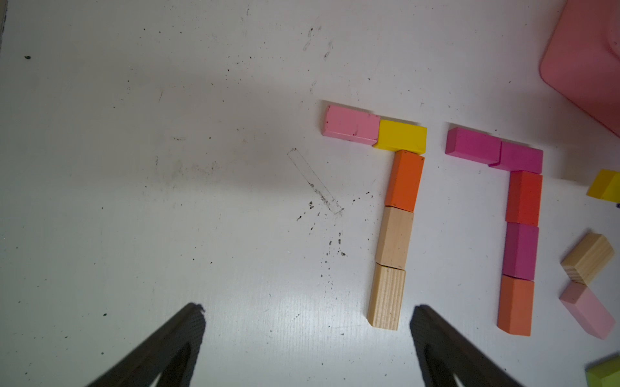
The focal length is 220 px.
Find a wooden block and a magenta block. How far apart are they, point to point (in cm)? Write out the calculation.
Wooden block: pixel (388, 281), depth ≈ 23.2 cm
Magenta block: pixel (472, 145), depth ≈ 25.2 cm
Offset across the image ≈ 17.5 cm
Depth offset = 25.2 - 23.2 = 2.0 cm
Distance = √(offset across the image² + depth offset²) = √(17.5² + 2.0²) = 17.6 cm
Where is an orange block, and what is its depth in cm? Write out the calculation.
Position in the image: (405, 176)
Opposite edges: (398, 208), (411, 152)
Apparent size = √((411 - 398)² + (208 - 152)²) = 57 px
Real size ≈ 6.0 cm
Depth = focal length × real size / apparent size = 220 × 6.0 / 57 = 23.2 cm
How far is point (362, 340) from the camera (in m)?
0.238
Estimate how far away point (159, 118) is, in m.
0.222
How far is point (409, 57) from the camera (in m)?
0.262
